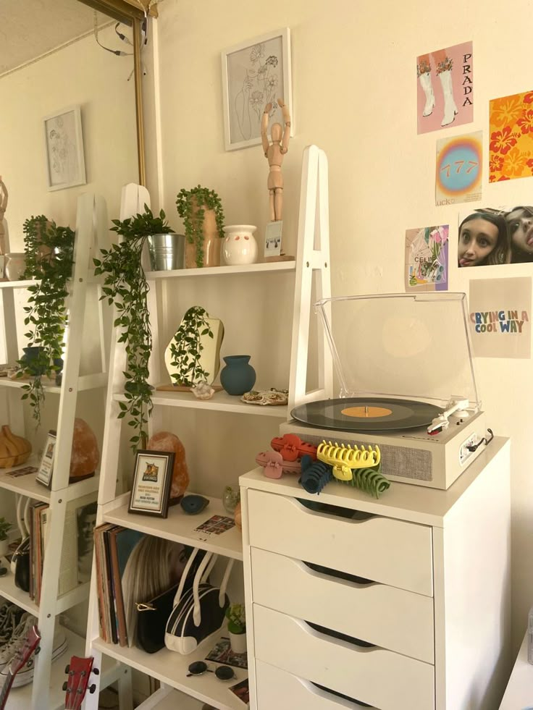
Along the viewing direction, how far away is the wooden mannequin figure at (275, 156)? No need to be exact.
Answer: 6 ft
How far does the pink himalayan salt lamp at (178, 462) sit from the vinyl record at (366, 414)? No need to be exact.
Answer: 2 ft
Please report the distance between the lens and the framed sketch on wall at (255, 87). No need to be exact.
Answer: 6 ft
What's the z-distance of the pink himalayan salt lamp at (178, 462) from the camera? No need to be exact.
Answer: 6 ft
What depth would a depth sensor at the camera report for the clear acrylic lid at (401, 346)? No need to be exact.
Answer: 6 ft
